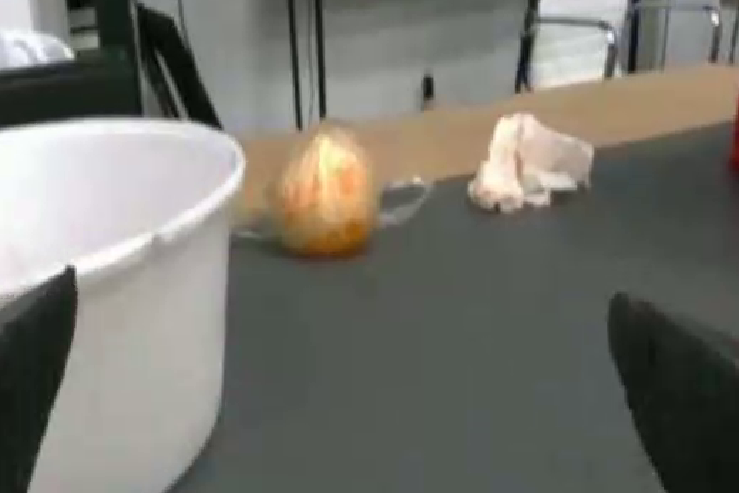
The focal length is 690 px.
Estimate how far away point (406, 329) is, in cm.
38.7
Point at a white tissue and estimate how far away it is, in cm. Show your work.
Location: (537, 163)
Endpoints: (489, 154), (572, 190)
Size in pixels = √((572 - 489)² + (190 - 154)²) = 90 px
Real size ≈ 6.7 cm
Distance from the camera = focal length × real size / size in pixels = 690 × 6.7 / 90 = 51.4 cm
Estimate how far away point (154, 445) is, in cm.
26.6
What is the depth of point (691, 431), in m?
0.101
